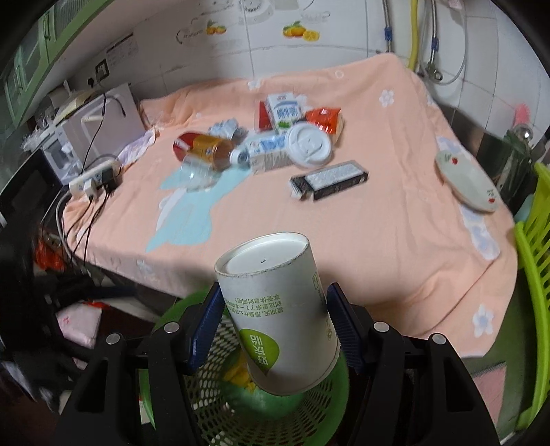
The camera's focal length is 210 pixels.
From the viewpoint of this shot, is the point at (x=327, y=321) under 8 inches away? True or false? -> true
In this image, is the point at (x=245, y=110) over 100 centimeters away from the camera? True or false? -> false
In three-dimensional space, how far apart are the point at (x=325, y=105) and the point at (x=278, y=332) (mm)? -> It's about 557 millimeters.
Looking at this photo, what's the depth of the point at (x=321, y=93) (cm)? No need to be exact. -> About 47 centimeters from the camera.
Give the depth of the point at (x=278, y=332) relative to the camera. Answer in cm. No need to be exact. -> Estimated at 9 centimeters.
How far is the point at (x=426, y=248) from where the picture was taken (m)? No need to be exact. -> I'd say 0.23 meters.
